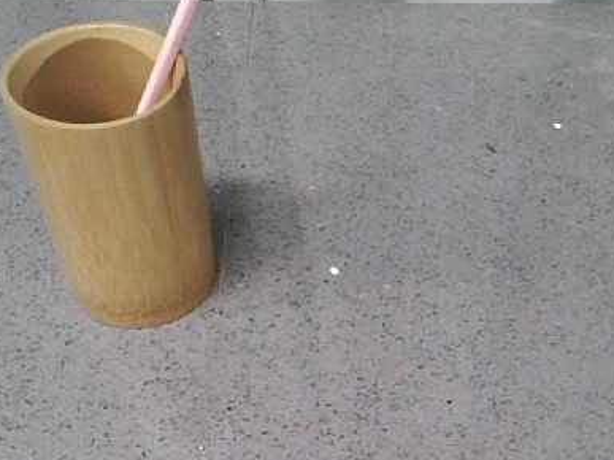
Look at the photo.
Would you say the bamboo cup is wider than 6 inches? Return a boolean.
false
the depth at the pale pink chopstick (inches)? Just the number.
13.3
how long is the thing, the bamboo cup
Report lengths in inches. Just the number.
5.7
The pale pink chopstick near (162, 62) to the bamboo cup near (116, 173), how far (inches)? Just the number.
2.1
